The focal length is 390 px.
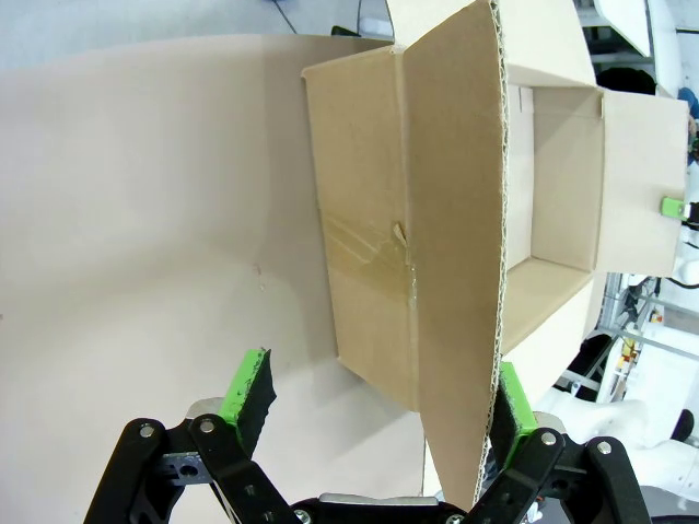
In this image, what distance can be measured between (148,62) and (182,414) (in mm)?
248

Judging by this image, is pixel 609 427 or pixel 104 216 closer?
pixel 104 216

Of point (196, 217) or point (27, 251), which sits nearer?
point (27, 251)

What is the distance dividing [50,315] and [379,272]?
0.703ft

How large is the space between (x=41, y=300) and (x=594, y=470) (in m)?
0.280

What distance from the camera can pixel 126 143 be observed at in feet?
0.712

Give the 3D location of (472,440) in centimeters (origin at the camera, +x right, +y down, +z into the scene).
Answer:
(4.7, 6.7, 13.5)

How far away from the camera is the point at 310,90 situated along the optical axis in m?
0.277

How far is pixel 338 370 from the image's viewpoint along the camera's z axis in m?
0.356

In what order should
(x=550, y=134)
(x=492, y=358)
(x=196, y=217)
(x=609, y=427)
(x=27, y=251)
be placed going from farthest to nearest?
(x=609, y=427) > (x=550, y=134) > (x=196, y=217) > (x=27, y=251) > (x=492, y=358)

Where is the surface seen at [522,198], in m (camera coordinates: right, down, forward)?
(0.216, -0.082, 0.461)

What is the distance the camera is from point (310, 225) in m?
0.315

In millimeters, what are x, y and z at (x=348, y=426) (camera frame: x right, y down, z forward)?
(-2, 165, 374)

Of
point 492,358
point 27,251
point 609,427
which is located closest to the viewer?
point 492,358

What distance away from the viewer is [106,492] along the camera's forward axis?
0.215 feet

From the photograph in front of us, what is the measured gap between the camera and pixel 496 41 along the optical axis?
84 mm

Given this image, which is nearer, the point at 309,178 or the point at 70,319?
the point at 70,319

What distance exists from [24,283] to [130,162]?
10.3cm

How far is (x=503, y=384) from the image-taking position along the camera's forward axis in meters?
0.120

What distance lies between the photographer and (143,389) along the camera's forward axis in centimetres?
24.1

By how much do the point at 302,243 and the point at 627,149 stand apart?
392 mm

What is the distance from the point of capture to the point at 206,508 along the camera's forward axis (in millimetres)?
274

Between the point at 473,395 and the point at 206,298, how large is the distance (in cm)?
20.0
